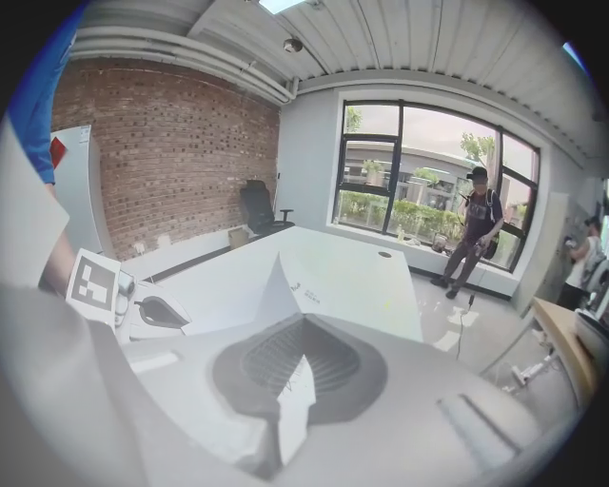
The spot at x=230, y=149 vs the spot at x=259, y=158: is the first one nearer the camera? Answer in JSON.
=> {"answer": true}
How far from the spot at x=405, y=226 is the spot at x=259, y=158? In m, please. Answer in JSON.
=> {"answer_m": 2.67}
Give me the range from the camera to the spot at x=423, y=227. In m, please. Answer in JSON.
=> {"answer_m": 1.90}
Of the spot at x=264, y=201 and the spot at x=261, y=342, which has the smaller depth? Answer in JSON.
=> {"answer": "spot at x=261, y=342"}
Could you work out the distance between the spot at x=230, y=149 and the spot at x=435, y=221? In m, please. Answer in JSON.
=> {"answer_m": 3.24}
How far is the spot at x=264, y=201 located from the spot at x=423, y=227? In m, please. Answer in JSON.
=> {"answer_m": 2.57}
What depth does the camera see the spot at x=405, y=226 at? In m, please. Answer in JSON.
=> {"answer_m": 2.05}
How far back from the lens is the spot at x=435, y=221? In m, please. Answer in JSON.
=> {"answer_m": 1.79}
